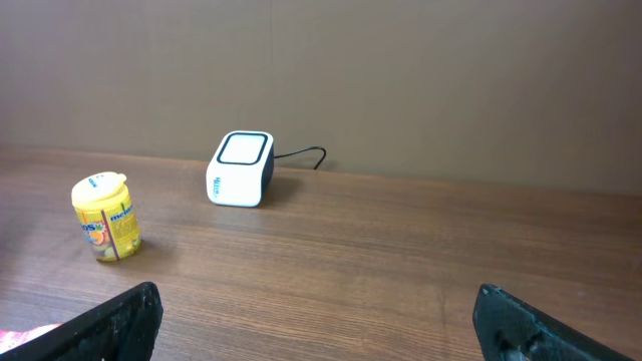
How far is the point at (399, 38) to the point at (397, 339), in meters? The Euclidean distance from the point at (399, 38) to the point at (397, 339) measures 0.455 m.
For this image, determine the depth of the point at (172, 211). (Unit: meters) Relative to the camera, the point at (172, 211) sits at a depth of 0.508 m.
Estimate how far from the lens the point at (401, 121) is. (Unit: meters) Measured from the camera, the point at (401, 121) is 0.597 m away.
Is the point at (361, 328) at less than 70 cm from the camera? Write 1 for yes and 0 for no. 1
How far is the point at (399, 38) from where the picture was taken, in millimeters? From the viewpoint of this photo, the point at (399, 38) is 538 mm away.
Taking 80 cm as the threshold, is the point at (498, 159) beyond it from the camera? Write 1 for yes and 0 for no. 0
